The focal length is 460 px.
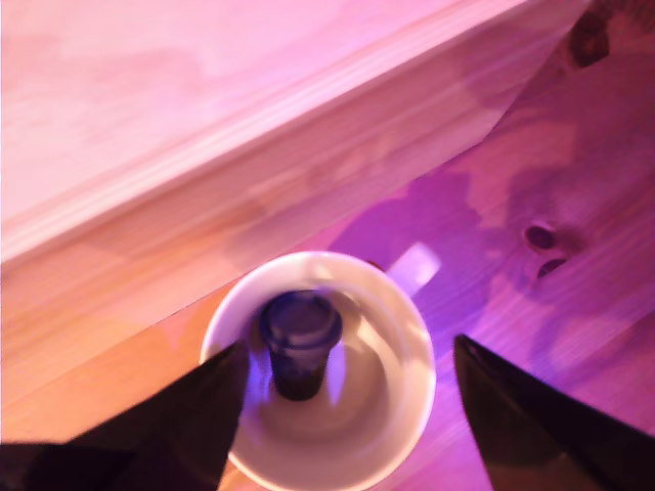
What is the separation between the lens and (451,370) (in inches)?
9.24

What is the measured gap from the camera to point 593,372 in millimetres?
240

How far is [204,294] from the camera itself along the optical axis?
0.771 feet

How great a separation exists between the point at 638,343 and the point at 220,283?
0.724 ft

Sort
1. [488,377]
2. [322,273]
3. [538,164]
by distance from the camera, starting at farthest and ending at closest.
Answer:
[538,164] > [322,273] > [488,377]

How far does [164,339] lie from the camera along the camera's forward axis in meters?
0.232

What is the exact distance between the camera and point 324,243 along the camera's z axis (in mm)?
248

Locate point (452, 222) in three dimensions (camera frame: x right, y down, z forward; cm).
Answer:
(6.8, -1.5, 25.6)

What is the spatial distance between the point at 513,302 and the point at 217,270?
0.506 ft

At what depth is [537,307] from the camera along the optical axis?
0.246 metres

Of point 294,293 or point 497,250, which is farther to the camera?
point 497,250

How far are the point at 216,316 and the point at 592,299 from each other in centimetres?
20.1

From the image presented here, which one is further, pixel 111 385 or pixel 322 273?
pixel 111 385

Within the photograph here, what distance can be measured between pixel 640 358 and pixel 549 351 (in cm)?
4.9

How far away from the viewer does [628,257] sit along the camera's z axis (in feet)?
0.841

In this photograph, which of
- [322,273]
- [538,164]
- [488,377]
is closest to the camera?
[488,377]

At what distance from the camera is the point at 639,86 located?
0.927ft

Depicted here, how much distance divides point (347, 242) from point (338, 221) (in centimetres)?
1.3

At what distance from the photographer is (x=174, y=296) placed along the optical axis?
0.210 meters

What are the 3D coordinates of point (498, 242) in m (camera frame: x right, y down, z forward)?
(0.092, -0.004, 0.254)

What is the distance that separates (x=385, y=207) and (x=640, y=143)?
0.519ft

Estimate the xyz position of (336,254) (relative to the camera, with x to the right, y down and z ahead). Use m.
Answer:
(0.002, 0.002, 0.164)
